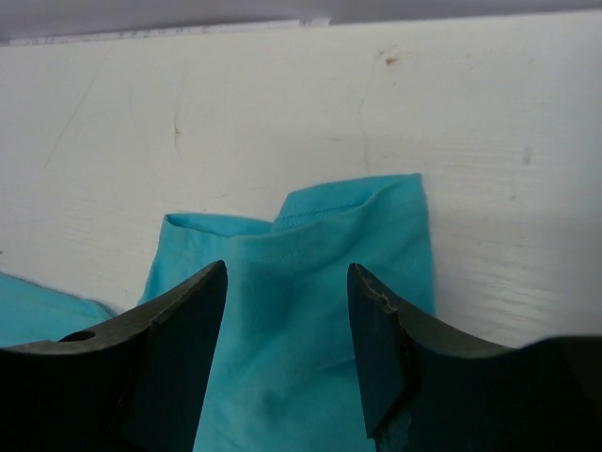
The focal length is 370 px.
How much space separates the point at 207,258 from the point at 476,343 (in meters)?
0.157

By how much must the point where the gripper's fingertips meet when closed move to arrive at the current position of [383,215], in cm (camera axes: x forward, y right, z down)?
(2.4, 4.5, -2.4)

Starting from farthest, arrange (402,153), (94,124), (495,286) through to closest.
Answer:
(94,124) > (402,153) > (495,286)

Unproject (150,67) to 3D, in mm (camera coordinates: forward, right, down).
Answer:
(245, -101, -110)

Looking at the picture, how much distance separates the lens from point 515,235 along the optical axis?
0.156 m

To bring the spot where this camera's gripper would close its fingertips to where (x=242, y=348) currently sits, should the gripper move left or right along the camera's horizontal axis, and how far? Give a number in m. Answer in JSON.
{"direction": "left", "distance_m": 0.023}

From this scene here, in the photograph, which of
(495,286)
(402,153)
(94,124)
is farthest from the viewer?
(94,124)

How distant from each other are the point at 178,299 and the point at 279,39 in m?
0.170

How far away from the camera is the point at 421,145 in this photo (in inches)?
6.89

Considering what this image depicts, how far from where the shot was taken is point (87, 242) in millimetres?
244

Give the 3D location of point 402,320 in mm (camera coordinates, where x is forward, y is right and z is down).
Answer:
(91, 25, 22)

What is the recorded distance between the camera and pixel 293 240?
17.4 centimetres

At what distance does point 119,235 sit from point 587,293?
24.8 cm

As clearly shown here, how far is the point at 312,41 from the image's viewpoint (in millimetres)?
204

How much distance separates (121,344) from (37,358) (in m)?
0.026

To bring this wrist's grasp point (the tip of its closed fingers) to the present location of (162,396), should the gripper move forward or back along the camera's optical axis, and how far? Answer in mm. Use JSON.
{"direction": "back", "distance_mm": 65}

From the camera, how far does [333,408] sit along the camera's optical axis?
0.171m

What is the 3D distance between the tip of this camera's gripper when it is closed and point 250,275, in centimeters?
3.2

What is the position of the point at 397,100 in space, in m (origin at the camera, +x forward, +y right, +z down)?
(0.182, 0.048, -0.065)

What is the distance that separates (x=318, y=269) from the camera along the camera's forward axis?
176 mm

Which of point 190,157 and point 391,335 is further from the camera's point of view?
point 190,157

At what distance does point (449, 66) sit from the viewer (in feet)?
0.575

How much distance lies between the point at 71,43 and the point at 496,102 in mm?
297

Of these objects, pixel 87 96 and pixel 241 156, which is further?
pixel 87 96

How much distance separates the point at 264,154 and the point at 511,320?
14.4cm

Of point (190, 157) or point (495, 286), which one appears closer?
point (495, 286)

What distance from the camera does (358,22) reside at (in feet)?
0.646
